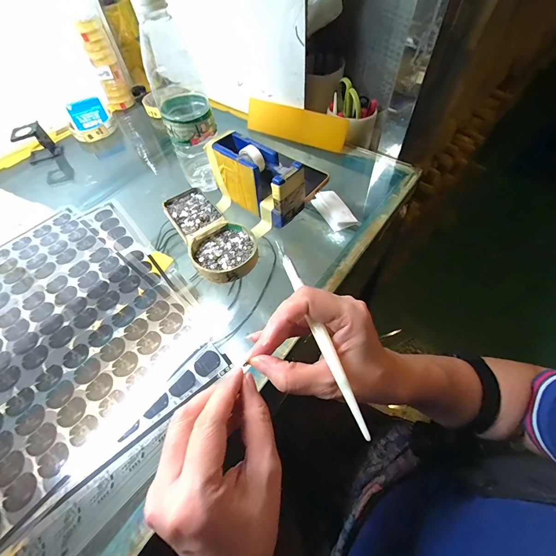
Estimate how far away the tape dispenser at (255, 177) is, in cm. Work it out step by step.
Edge pixels: (254, 141), (255, 236)
Actual span across the line of sight ≈ 12.4 cm
Apparent span = √((255 - 254)² + (236 - 141)²) = 95 px
Focal length ≈ 290 px
Distance from the camera = focal length × actual span / apparent span = 290 × 12.4 / 95 = 37.9 cm
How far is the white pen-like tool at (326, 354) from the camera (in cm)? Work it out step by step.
Edge pixels: (278, 245), (371, 440)
Actual span across the line of sight ≈ 15.3 cm
Apparent span = √((371 - 278)² + (440 - 245)²) = 216 px
Distance from the camera = focal length × actual span / apparent span = 290 × 15.3 / 216 = 20.5 cm
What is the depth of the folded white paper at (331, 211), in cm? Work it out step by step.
Edge pixels: (319, 192), (348, 227)
Actual span across the line of sight ≈ 6.3 cm
Apparent span = √((348 - 319)² + (227 - 192)²) = 45 px
Distance from the camera = focal length × actual span / apparent span = 290 × 6.3 / 45 = 40.6 cm
